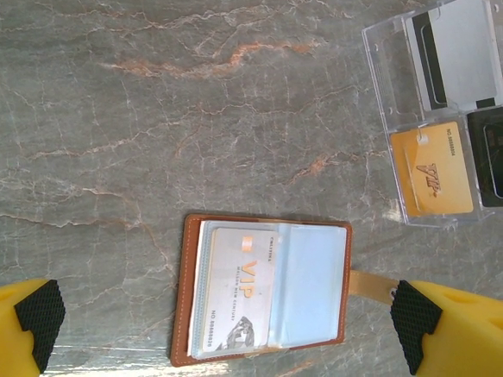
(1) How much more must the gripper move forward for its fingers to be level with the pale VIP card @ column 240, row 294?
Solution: roughly 113mm
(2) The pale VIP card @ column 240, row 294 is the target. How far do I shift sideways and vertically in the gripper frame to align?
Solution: right by 10mm / down by 116mm
